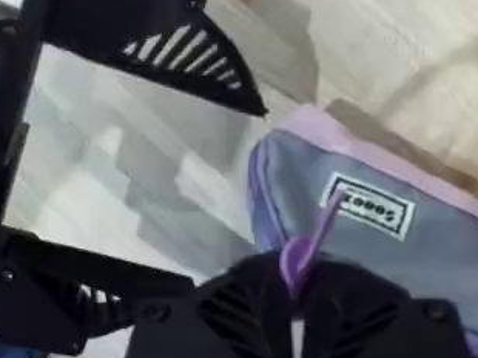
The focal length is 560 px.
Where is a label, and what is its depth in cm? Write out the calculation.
Pixel: (372, 206)
Opposite edges: (327, 187), (410, 222)
Span in pixels = √((410 - 327)² + (222 - 187)²) = 90 px
True span ≈ 4.0 cm
Distance = focal length × true span / span in pixels = 560 × 4.0 / 90 = 24.9 cm
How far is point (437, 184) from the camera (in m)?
0.28
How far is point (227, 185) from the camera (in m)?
0.36
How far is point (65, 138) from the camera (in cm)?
39.4
